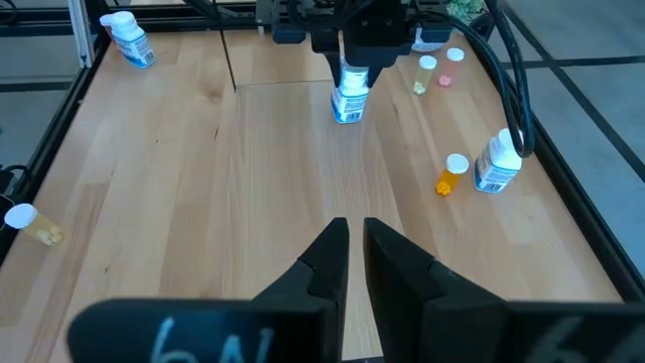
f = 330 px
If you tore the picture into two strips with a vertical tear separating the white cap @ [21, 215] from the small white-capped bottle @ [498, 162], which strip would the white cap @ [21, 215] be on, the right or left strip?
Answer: Left
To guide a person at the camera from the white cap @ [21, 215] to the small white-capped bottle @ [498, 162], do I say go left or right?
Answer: Right
